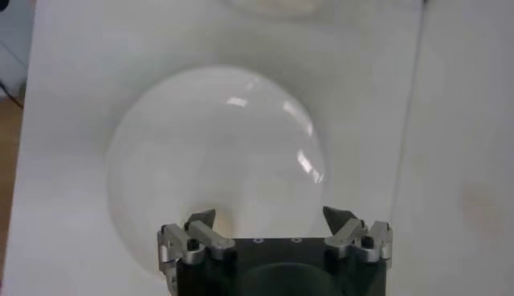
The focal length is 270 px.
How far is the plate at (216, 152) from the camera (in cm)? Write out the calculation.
Physical size ≈ 30.1 cm
Edges: (107, 181), (317, 138)
Size in the image = √((317 − 107)² + (181 − 138)²) = 214 px
Distance = focal length × physical size / size in the image = 270 × 30.1 / 214 = 38.0 cm
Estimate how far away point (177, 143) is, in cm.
36.5
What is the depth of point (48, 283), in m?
0.33
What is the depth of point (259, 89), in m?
0.39
